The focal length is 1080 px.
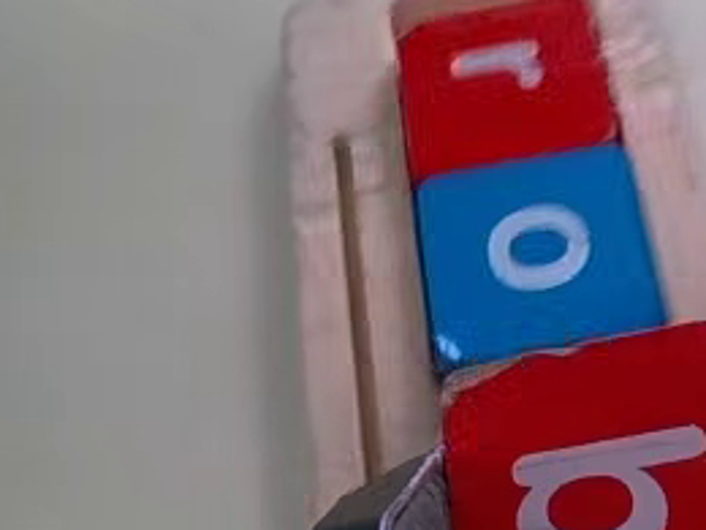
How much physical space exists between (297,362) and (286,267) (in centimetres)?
1.6

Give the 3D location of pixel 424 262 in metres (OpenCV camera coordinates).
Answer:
(0.010, 0.000, 0.152)

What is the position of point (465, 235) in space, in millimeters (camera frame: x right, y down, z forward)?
(16, -4, 154)

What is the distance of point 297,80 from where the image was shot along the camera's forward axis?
0.178 m

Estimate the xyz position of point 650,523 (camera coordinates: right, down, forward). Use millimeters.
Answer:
(27, 23, 93)

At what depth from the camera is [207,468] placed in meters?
0.148

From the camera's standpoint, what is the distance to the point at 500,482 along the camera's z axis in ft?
0.327

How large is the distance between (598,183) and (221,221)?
57 mm

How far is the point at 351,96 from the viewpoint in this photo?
0.175 meters

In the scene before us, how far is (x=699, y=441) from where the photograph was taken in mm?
97

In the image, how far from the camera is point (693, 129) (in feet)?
0.536

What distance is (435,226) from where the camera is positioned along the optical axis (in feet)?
0.509

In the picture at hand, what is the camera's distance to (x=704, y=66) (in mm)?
170

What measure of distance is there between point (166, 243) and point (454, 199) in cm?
4.5

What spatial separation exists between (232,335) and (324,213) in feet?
0.074

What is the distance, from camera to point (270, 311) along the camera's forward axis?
15.9 centimetres

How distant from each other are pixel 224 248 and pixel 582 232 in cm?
5.4
